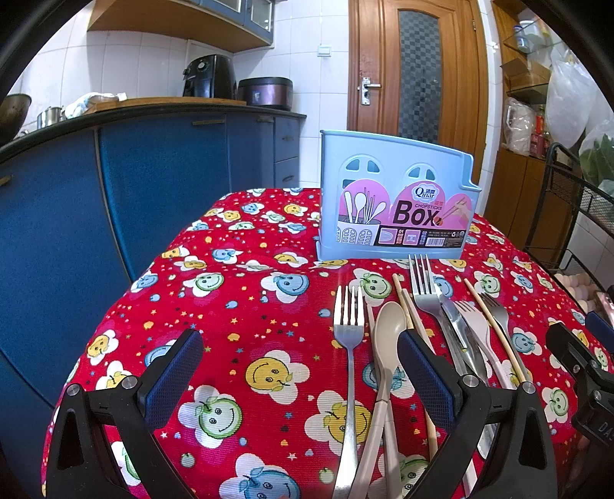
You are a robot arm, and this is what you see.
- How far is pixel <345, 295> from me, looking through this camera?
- approx. 19.4 cm
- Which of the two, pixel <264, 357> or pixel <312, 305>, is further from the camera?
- pixel <312, 305>
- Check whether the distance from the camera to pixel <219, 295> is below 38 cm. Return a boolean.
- true
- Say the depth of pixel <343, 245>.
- approx. 24.6 cm
